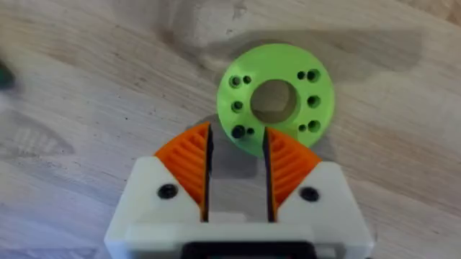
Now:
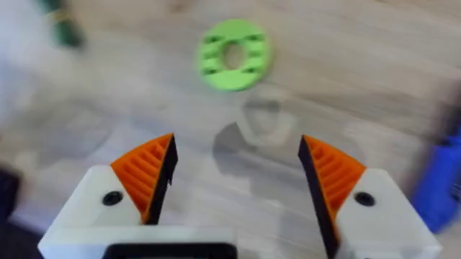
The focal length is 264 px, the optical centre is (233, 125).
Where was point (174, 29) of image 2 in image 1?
[178, 69]
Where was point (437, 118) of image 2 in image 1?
out of view
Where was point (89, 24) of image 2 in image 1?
[35, 49]
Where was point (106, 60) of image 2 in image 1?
[67, 110]
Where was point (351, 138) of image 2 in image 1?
[434, 240]
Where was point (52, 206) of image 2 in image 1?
out of view
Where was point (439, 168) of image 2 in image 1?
out of view
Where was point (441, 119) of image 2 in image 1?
out of view
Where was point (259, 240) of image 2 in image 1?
out of view
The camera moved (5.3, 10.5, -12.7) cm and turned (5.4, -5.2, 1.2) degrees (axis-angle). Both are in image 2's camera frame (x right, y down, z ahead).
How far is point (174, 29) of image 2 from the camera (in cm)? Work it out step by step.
Match in image 1: (178, 69)
Lens distortion: small
Without the rotation = (178, 69) rotated by (-5.4, 5.2, -1.2) degrees = (202, 96)
Parallax in y = 96 - 29 = 67 px
Pixels from centre = 96 - 125 = -29 px
Depth = (focal length * move down - pixels from centre * move ahead) / parallax = (264 * 10.5 - (-29) * (-12.7)) / 67 = (2772 - 368.3) / 67 = 2403.7 / 67 = 35.9 cm
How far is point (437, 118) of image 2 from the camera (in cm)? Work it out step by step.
Match in image 1: out of view, so can't triangulate
Depth by eye ≈ 32.1 cm
